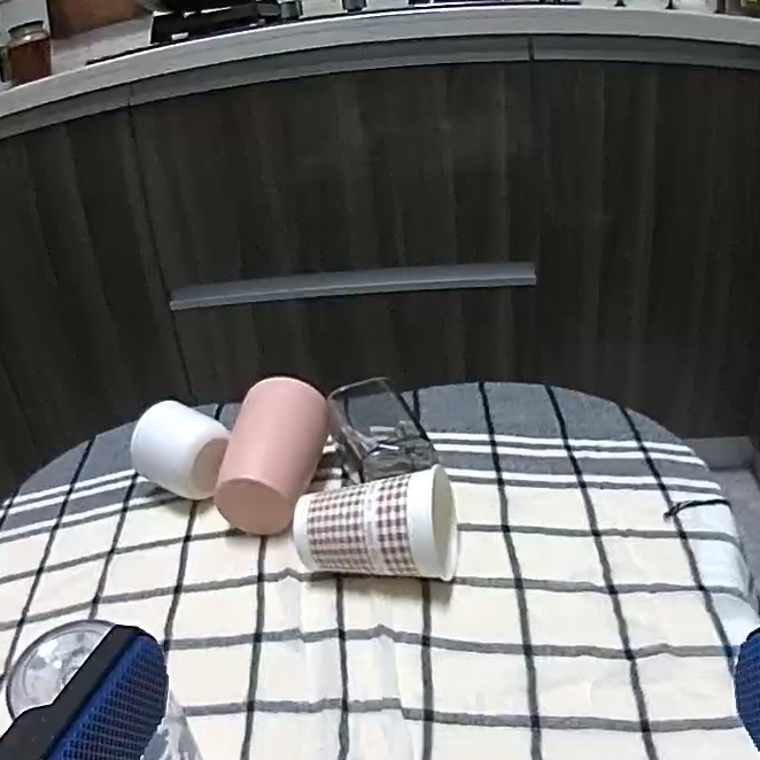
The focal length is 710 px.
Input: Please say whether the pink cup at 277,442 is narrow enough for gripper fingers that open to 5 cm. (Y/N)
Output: N
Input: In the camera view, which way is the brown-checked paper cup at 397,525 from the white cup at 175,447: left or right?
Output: Right
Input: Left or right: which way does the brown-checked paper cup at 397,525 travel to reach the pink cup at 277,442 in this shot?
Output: Left
